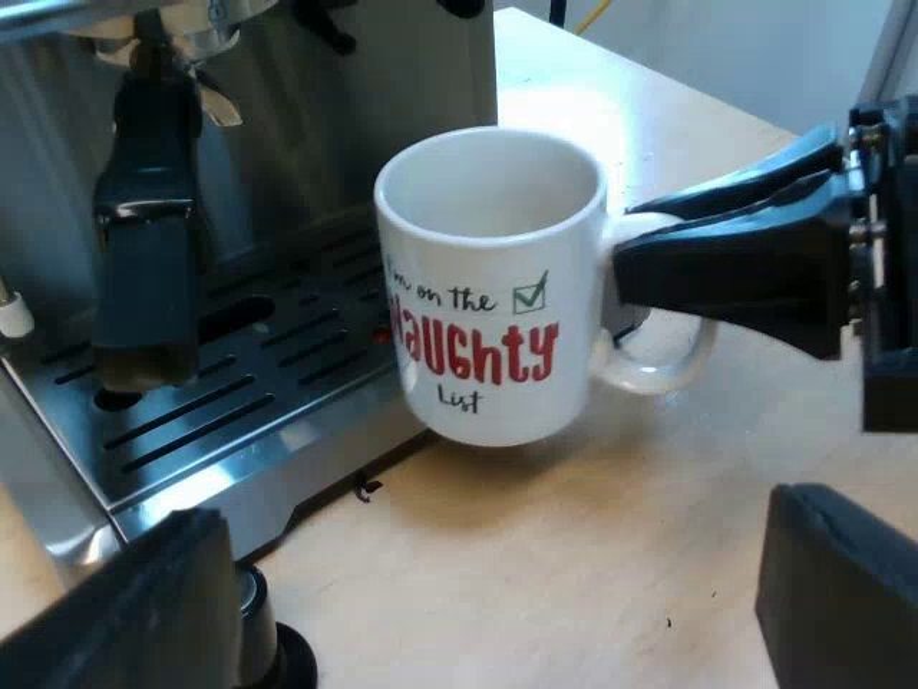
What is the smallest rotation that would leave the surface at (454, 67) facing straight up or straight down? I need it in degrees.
87
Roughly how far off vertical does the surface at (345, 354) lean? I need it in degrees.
87
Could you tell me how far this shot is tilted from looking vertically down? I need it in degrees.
49
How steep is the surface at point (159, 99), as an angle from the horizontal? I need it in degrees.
6
